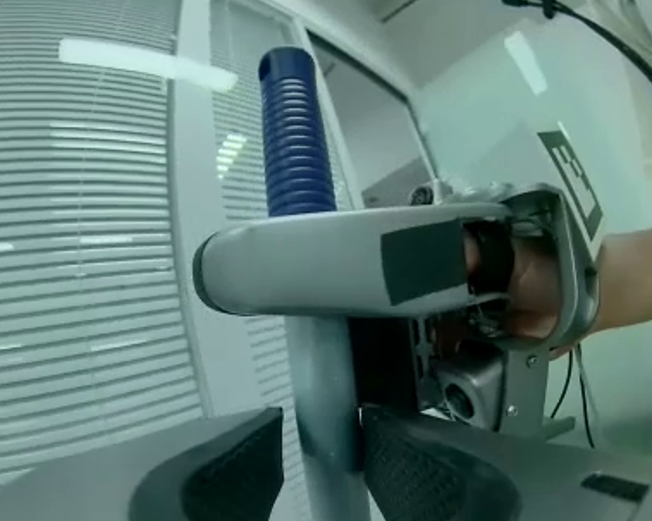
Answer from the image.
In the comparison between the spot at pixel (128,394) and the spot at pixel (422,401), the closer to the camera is the spot at pixel (422,401).
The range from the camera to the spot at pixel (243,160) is 580 mm.
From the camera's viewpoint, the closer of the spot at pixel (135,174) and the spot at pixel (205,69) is the spot at pixel (135,174).
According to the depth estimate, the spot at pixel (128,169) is 400 mm from the camera.
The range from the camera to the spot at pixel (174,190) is 448 mm.
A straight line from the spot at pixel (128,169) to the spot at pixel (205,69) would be 382 mm long.
